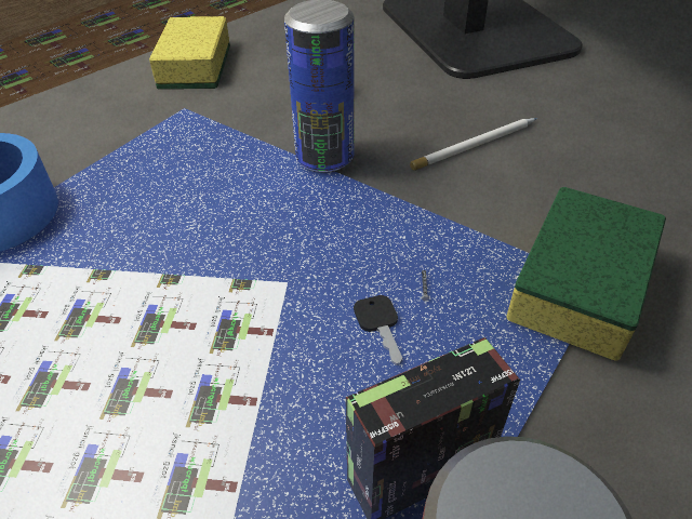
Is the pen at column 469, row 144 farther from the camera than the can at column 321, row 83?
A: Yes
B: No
A
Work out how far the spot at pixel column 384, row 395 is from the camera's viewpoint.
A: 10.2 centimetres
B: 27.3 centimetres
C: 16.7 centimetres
B
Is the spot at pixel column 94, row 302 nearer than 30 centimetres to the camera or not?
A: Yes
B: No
B
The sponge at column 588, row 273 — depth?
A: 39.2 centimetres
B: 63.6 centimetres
A
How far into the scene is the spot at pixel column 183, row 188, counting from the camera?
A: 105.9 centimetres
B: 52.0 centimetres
B
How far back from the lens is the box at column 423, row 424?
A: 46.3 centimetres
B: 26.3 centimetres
B
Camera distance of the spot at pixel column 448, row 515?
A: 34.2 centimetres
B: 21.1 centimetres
B
